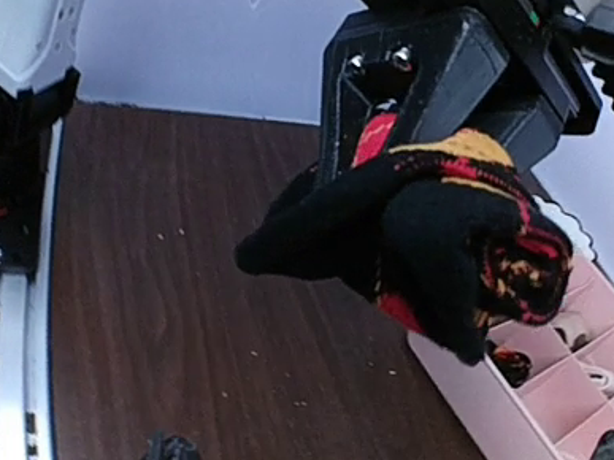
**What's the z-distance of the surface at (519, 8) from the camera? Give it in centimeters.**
roughly 13.5 cm

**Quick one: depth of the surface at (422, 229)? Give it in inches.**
roughly 4.5 in

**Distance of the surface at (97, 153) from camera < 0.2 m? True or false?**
false

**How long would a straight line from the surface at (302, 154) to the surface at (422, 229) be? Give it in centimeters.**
roughly 55.3 cm

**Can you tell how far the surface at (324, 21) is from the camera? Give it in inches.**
roughly 26.3 in

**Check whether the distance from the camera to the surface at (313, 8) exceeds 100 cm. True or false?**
false

